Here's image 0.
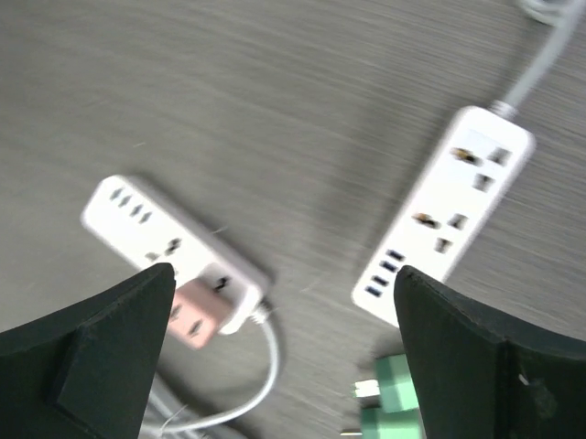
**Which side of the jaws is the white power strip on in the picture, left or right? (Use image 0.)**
Right.

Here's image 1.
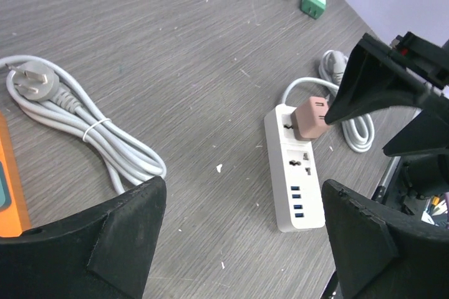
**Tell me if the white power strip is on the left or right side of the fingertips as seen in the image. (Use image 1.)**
Right.

